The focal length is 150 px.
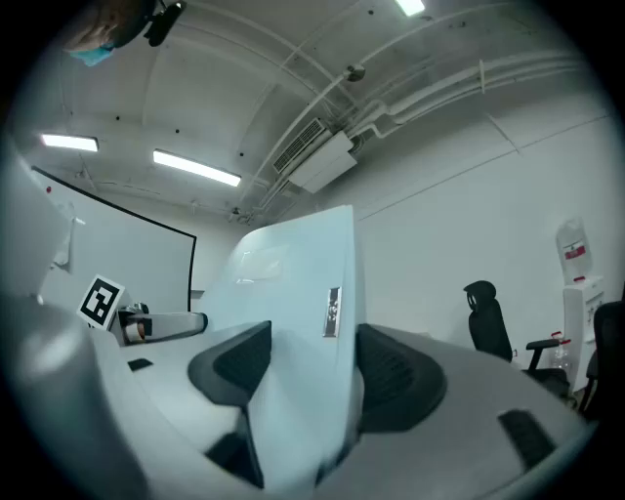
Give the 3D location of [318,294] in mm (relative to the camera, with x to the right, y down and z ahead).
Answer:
(4, 36, 115)

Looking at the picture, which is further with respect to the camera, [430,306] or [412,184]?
[412,184]

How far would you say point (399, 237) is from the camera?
1.41 meters

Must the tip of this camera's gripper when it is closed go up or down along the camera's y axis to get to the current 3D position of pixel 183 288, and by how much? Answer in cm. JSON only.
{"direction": "down", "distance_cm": 14.6}

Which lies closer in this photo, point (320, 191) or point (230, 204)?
point (320, 191)

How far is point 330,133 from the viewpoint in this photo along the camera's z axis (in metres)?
1.41

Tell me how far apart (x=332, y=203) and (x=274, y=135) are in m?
1.35

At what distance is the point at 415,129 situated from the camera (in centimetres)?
130.7

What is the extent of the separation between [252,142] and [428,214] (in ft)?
8.10

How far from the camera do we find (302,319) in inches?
4.23

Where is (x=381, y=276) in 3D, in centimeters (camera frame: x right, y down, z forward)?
(73.5, 29.9, 150.4)

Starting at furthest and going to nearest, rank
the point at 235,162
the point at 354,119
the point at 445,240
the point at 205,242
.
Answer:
the point at 205,242 → the point at 235,162 → the point at 354,119 → the point at 445,240

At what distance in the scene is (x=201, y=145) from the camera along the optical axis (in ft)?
5.38

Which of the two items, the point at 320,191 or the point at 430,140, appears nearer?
the point at 430,140

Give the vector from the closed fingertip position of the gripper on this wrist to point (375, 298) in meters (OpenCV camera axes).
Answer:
(0.688, 0.487, 1.404)

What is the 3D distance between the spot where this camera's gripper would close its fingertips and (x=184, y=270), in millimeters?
843

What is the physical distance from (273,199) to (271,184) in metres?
0.30

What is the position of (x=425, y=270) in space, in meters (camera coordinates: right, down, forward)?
(1.040, 0.202, 1.175)

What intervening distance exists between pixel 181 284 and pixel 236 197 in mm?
2563

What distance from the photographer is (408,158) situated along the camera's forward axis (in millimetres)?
1388

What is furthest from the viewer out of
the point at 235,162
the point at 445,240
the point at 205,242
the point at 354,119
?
the point at 205,242

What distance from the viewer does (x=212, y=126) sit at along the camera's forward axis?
1432mm

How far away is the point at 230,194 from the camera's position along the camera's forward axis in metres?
2.57

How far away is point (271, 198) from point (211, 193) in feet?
4.00

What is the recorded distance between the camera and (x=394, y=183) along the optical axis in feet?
4.97

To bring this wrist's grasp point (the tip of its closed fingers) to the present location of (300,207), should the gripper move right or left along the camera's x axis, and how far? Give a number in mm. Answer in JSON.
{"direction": "left", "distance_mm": 256}

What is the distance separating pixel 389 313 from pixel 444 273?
671 mm
